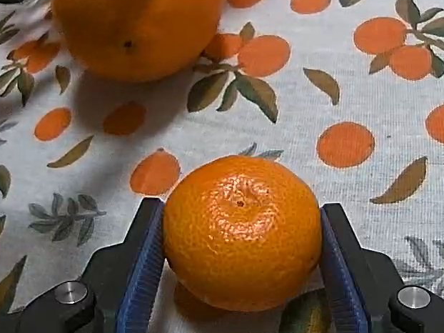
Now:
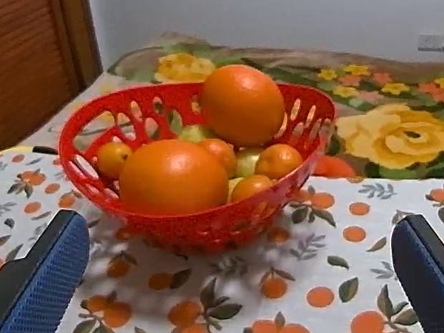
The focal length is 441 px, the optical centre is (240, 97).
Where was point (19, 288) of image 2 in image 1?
on the gripper
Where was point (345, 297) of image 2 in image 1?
[348, 1]
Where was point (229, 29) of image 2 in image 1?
out of view
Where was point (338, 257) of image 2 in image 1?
out of view
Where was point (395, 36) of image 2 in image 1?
out of view
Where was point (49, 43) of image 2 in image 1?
out of view
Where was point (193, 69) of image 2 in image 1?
out of view
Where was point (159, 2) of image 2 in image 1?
out of view
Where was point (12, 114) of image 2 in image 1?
out of view
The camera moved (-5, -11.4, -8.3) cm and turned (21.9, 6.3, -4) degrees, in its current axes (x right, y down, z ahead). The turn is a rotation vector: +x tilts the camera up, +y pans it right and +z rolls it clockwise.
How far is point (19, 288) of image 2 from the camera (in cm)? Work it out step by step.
Match in image 1: it moves with the camera, so can't triangulate
Estimated depth ≈ 8.0 cm
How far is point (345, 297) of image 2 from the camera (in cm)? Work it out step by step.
Match in image 1: (348, 1)
Lens distortion: too large to triangulate
Estimated depth ≈ 30.6 cm
